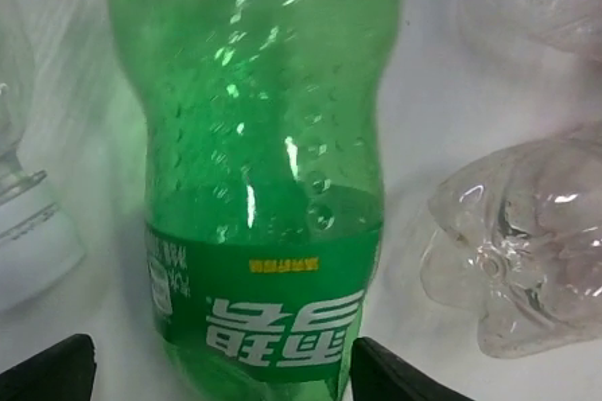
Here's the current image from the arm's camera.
The remaining forward travel before the fingers are even with the green bottle seen at 256,58 is 2 centimetres.
The left/right gap between the gripper fingers and the green bottle seen at 256,58 measures 1 centimetre to the right.
